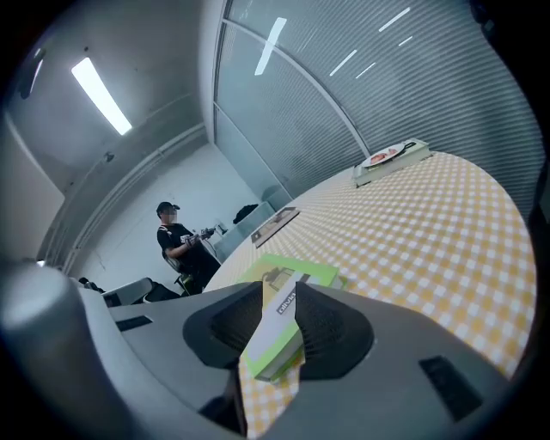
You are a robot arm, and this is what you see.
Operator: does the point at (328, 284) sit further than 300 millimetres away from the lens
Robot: no
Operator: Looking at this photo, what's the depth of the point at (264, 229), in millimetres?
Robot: 586 millimetres.
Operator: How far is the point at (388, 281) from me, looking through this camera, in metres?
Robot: About 0.114 metres from the camera.
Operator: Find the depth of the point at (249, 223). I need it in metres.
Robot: I'd say 2.246 metres.
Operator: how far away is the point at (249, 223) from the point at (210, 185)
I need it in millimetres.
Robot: It comes to 1201 millimetres.
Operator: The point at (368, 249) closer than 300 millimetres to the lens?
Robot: yes
